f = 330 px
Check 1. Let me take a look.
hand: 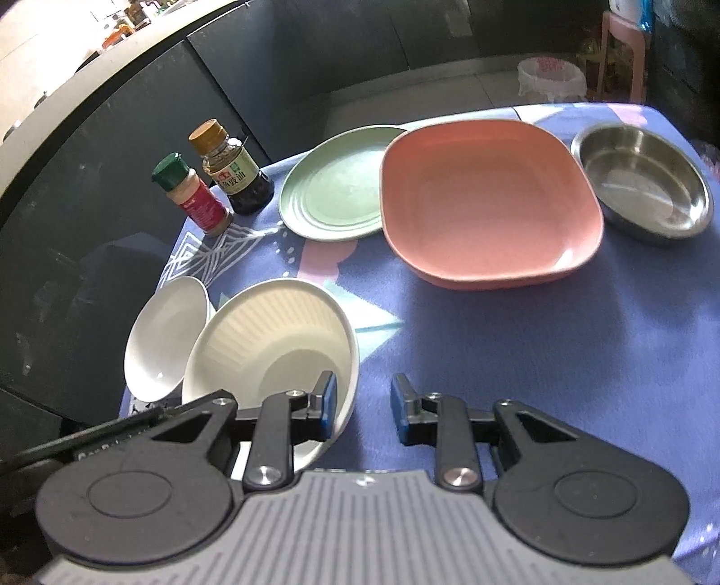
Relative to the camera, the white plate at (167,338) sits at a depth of 238 mm.
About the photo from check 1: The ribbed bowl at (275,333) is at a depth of 181 mm.
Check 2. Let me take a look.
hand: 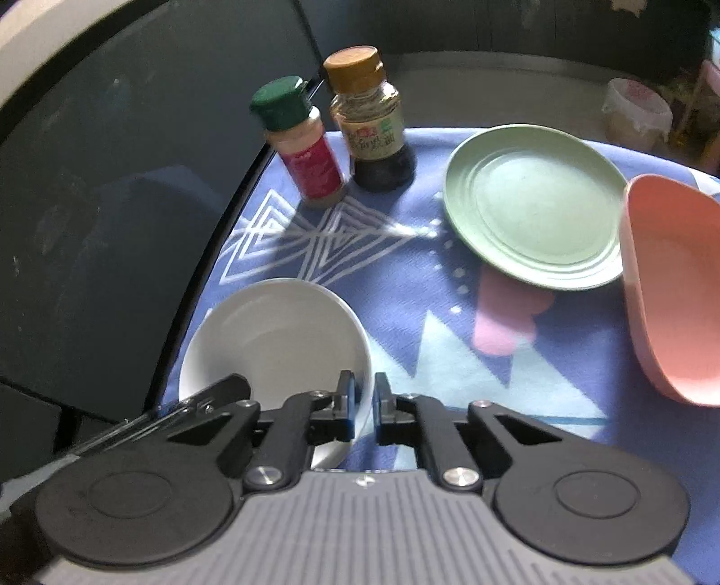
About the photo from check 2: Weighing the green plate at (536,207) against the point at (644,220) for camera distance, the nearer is the point at (644,220).
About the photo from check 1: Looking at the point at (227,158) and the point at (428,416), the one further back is the point at (227,158).
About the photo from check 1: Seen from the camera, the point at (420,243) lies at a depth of 207 mm.
